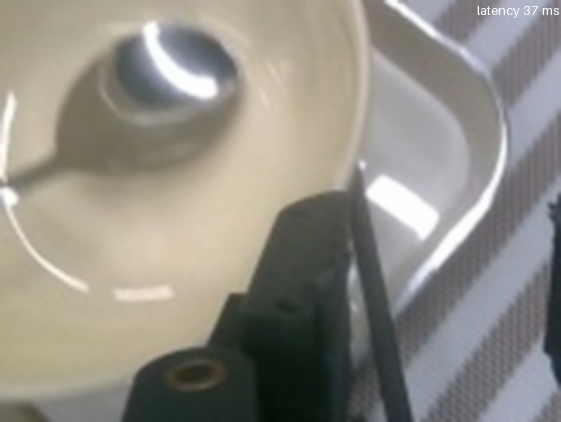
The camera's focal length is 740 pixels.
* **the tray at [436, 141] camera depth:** 20.2cm
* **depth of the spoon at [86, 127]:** 18.4cm
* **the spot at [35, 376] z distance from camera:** 14.0cm
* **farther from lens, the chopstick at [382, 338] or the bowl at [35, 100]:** The bowl
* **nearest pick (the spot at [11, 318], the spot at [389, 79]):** The spot at [11, 318]
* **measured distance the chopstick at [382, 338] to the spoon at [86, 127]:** 8.7cm
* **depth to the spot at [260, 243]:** 19.0cm
